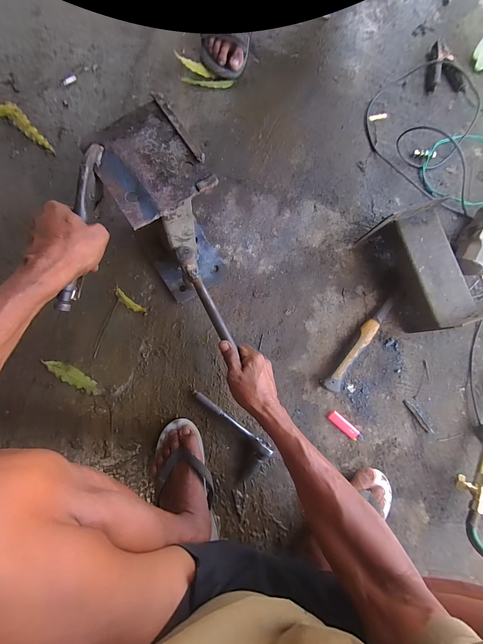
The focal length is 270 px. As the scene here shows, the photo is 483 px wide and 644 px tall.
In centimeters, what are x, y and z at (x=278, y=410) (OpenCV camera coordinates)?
(5.4, 13.1, 39.9)

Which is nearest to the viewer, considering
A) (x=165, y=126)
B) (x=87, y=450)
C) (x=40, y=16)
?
(x=165, y=126)

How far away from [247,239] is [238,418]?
38.2 cm

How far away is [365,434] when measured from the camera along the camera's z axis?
21.80 inches

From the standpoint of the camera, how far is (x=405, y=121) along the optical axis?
0.66 m

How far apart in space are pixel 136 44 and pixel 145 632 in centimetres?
99.1

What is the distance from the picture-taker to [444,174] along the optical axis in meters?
0.64

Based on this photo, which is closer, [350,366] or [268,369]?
[268,369]

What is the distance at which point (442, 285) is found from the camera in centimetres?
51.5

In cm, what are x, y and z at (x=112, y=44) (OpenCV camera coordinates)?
(-29.0, -62.2, 60.5)

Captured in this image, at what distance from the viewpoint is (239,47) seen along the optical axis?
0.60 meters

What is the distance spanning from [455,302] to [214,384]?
1.605ft

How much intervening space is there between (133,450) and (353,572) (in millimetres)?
400

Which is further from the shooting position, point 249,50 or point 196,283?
point 249,50

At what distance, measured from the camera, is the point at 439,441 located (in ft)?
1.81

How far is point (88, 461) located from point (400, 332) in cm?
68.4

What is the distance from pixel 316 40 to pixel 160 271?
0.69 meters

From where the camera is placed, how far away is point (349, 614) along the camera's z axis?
31.8 cm

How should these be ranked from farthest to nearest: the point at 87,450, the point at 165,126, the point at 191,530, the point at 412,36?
the point at 412,36 → the point at 87,450 → the point at 191,530 → the point at 165,126

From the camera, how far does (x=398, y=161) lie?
64.2cm

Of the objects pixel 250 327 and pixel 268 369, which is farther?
pixel 250 327

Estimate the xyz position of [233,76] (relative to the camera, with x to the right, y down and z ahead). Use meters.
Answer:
(-0.018, -0.568, 0.623)

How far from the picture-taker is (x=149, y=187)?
0.34m
